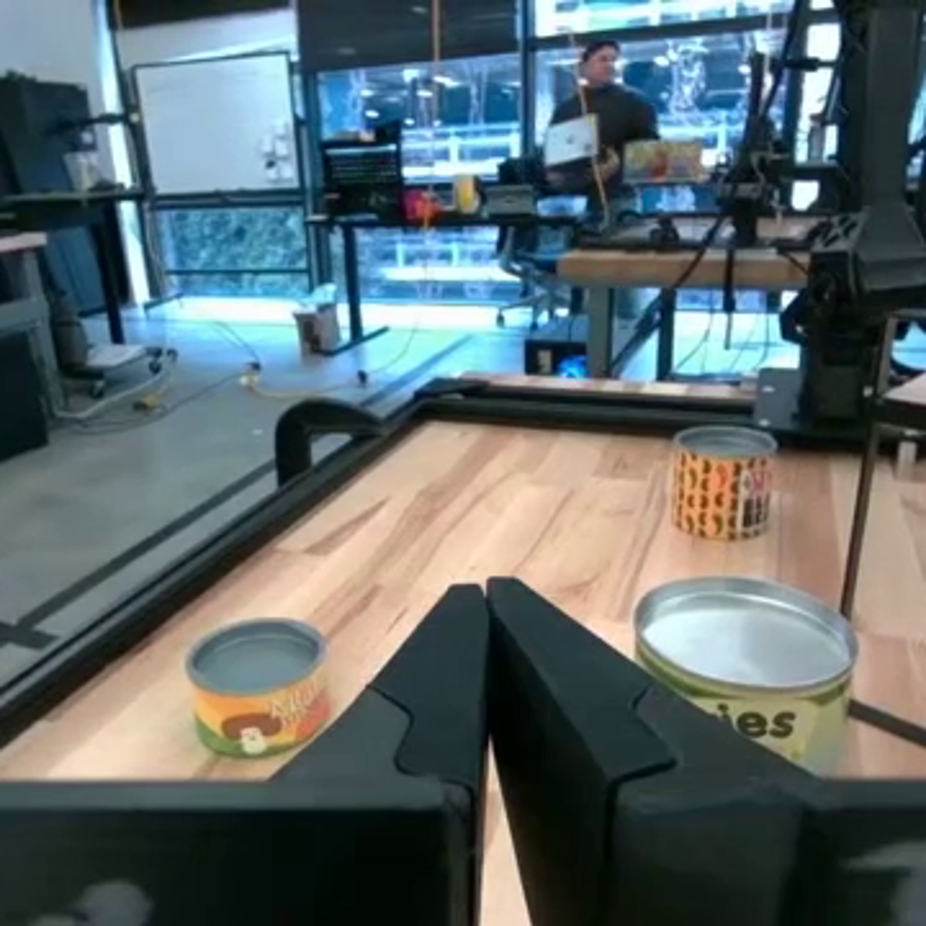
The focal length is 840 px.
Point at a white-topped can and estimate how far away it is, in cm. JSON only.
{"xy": [747, 644], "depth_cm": 25.9}
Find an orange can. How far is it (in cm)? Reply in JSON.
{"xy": [724, 453], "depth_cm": 52.4}
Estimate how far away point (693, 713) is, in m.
0.069
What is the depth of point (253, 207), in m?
4.653
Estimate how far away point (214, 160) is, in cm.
465.2
